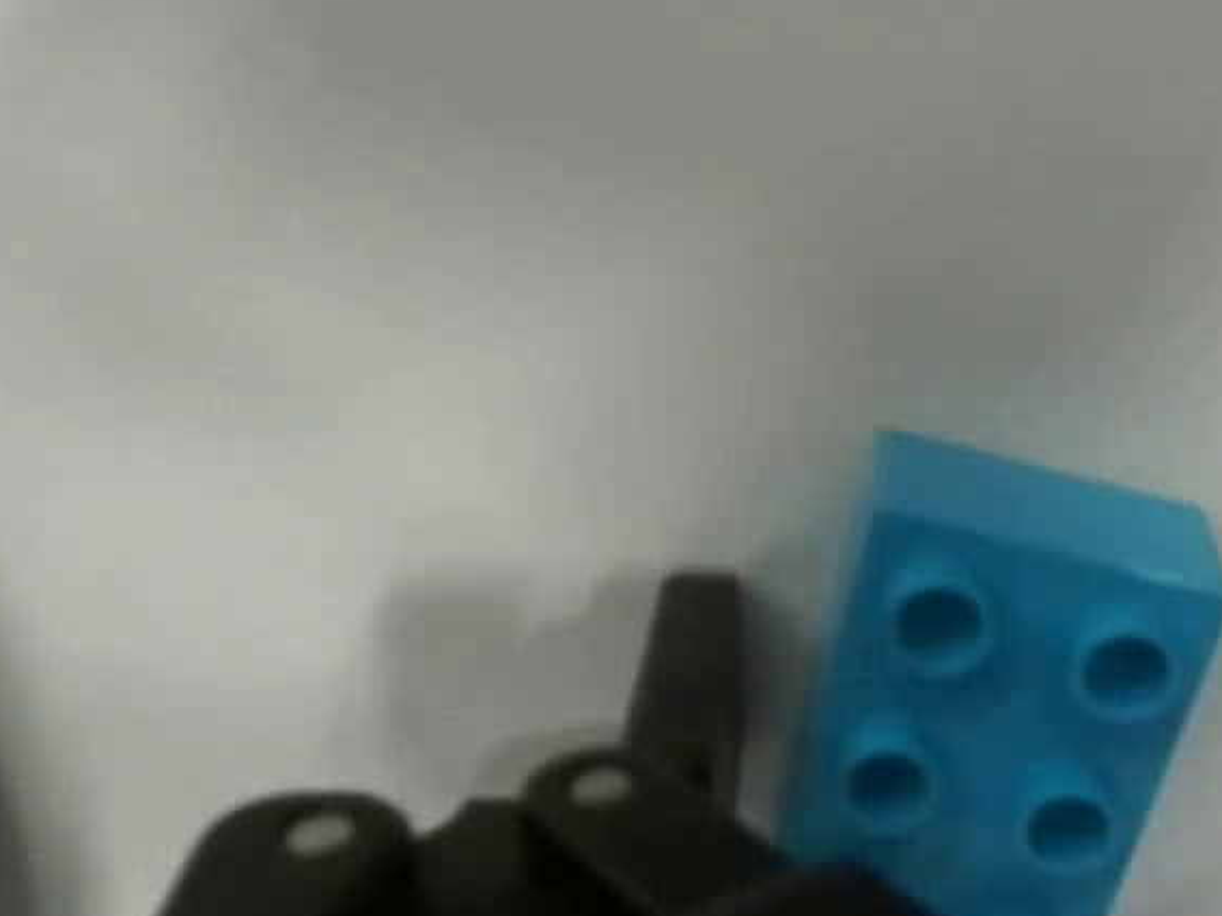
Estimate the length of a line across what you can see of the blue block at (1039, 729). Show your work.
Real span: about 3.0 cm
Edge pixels: (816, 668), (1169, 765)
Apparent span = sqrt((1169 - 816)^2 + (765 - 668)^2) = 366 px
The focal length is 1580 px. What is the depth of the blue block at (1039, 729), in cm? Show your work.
Distance from the camera = focal length * real span / apparent span = 1580 * 3.0 / 366 = 13.0 cm
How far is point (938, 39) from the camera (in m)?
0.128
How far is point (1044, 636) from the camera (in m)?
0.127
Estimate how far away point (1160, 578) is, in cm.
12.5
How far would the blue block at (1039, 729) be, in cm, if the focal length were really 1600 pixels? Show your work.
Distance from the camera = focal length * real span / apparent span = 1600 * 3.0 / 366 = 13.1 cm
